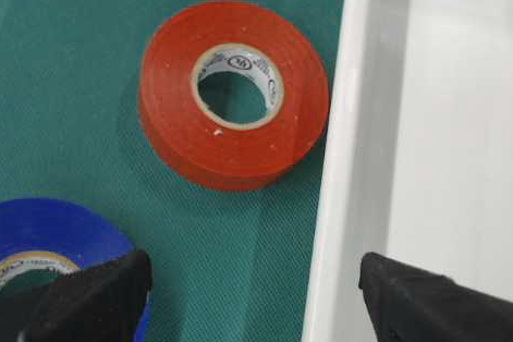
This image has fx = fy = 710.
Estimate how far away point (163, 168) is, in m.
0.278
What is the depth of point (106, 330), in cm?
12.3
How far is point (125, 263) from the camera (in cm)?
13.9
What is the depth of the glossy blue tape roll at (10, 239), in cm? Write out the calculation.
True size: about 2.5 cm
Opposite edges: (1, 202), (25, 271)
Size in pixels = sqrt((25 - 1)^2 + (271 - 202)^2) = 73 px
Depth = focal length * true size / size in pixels = 710 * 2.5 / 73 = 24.3 cm
